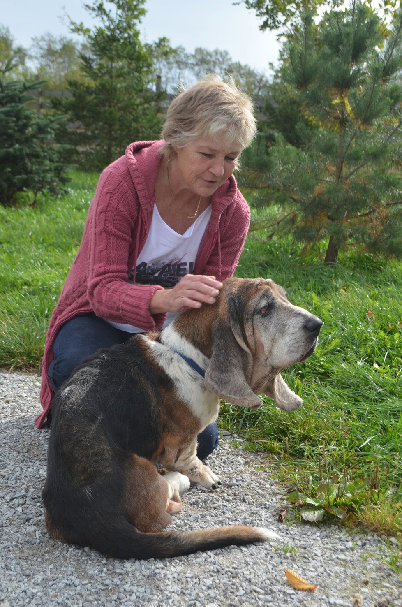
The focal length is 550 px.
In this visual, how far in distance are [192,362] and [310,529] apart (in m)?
1.13

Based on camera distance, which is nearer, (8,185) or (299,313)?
(299,313)

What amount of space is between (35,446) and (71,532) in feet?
4.66

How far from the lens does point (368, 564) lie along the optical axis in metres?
2.71

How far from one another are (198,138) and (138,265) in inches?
39.9

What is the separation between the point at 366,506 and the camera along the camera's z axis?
3076mm

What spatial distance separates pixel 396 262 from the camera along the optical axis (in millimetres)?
6590

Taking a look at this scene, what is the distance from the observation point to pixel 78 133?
1523 cm

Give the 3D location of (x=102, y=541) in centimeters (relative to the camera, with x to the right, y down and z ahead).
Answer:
(-47, 114, 263)

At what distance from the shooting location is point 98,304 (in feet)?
11.8

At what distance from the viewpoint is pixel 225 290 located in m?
3.18

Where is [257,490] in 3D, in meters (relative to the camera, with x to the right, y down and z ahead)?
(0.36, 1.18, 3.49)

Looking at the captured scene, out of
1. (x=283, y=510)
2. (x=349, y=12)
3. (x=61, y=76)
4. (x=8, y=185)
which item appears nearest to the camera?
(x=283, y=510)

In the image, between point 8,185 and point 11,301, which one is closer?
point 11,301

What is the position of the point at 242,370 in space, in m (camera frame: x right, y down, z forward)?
(0.23, 0.37, 3.04)

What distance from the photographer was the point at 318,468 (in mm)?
3457

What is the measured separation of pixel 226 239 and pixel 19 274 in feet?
12.9

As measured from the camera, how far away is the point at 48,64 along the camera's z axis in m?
37.1

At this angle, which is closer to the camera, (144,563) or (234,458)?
(144,563)

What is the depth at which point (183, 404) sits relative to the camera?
3113 mm

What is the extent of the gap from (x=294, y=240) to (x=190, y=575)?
476 centimetres

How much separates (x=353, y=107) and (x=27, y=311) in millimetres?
4321

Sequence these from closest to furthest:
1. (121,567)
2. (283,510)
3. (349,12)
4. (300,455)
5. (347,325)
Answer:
(121,567), (283,510), (300,455), (347,325), (349,12)
